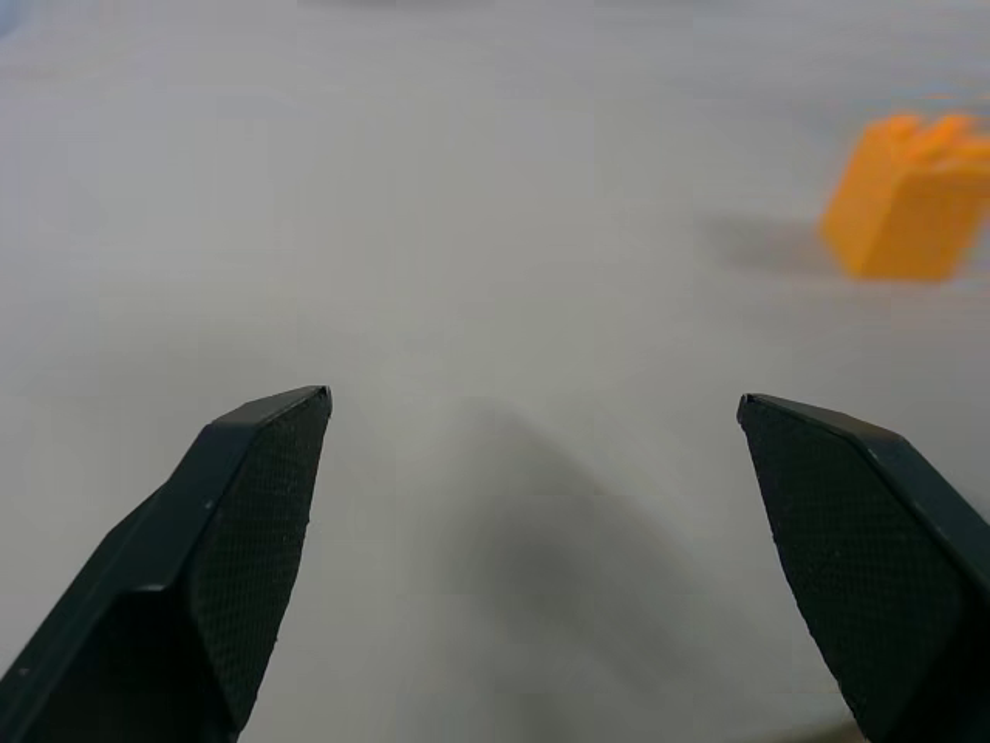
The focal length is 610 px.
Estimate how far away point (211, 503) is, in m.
0.062
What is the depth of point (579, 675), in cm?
9.9
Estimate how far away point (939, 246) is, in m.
0.180
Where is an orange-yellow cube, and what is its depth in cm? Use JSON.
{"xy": [907, 192], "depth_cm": 17.5}
